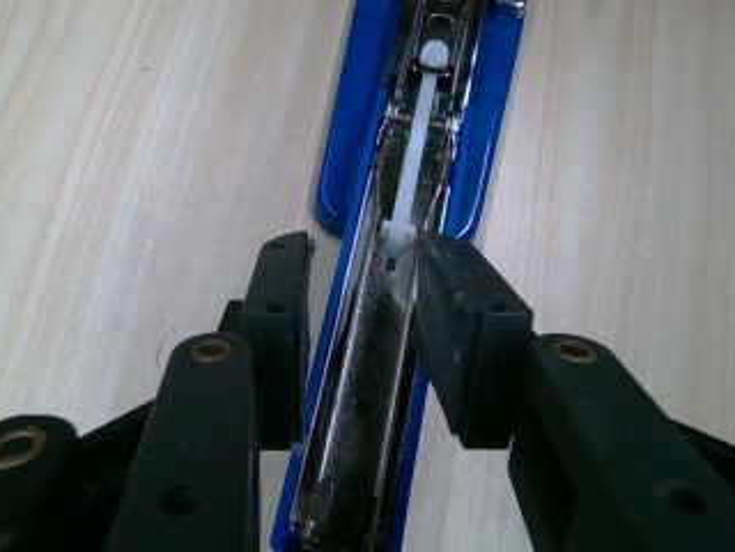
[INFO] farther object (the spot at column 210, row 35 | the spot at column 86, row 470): the spot at column 210, row 35
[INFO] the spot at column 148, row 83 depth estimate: 0.164 m
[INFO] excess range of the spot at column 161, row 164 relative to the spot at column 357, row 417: 0.065 m
